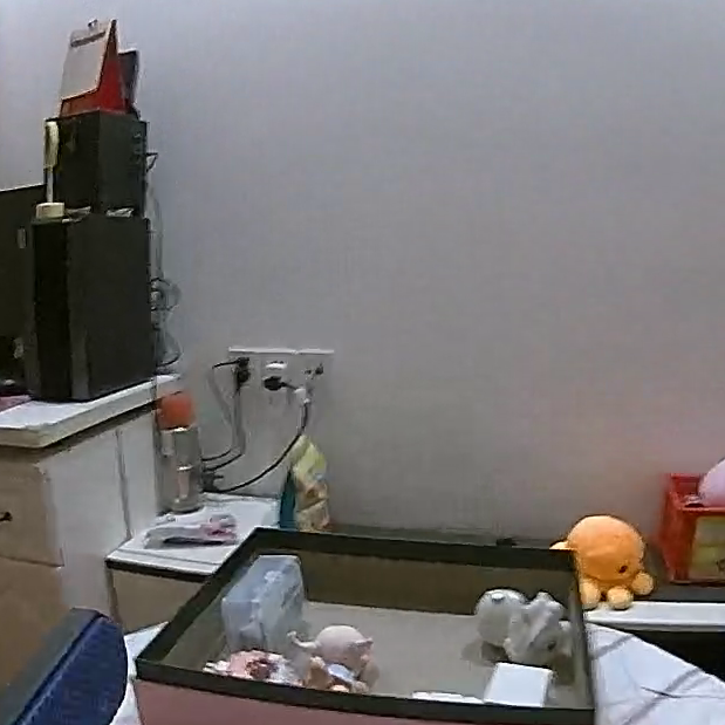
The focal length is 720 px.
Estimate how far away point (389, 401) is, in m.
1.551
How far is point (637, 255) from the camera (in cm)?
140.8
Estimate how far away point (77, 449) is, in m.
1.217
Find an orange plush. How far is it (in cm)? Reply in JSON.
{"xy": [609, 554], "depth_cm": 123.5}
